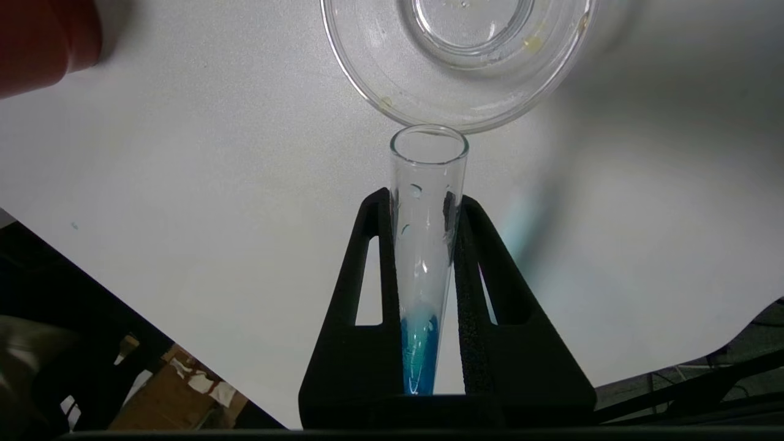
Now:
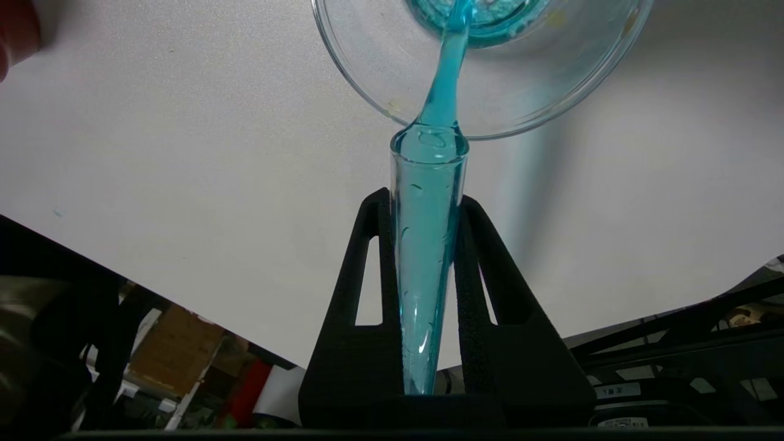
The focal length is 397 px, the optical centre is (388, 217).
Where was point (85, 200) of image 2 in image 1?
[102, 211]
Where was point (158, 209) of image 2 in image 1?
[166, 223]
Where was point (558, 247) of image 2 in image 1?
[546, 281]
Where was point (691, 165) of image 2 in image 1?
[671, 192]
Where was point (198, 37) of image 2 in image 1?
[229, 54]
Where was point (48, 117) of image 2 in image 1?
[89, 126]
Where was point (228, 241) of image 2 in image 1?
[226, 261]
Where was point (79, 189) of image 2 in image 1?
[99, 199]
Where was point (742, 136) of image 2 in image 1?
[714, 162]
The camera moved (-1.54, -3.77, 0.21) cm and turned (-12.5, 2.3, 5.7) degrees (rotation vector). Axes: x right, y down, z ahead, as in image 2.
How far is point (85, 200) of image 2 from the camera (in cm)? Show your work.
Same point in image 1: (102, 211)
Lens distortion: small
Corrected for the turn = (102, 211) rotated by (12.5, -2.3, -5.7) degrees = (67, 152)
Shift in y = 152 − 200 = -48 px
Pixels from centre = 152 − 217 = -65 px
Depth = (focal length × move down − pixels from centre × move ahead) / shift = (397 × (-3.77) − (-65) × 0.21) / (-48) = (-1496.69 − (-13.65)) / (-48) = -1483.04 / (-48) = 30.9 cm
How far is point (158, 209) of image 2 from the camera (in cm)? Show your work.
Same point in image 1: (166, 223)
Lens distortion: small
Corrected for the turn = (166, 223) rotated by (12.5, -2.3, -5.7) degrees = (138, 159)
Shift in y = 159 − 209 = -50 px
Pixels from centre = 159 − 217 = -58 px
Depth = (focal length × move down − pixels from centre × move ahead) / shift = (397 × (-3.77) − (-58) × 0.21) / (-50) = (-1496.69 − (-12.18)) / (-50) = -1484.51 / (-50) = 29.7 cm
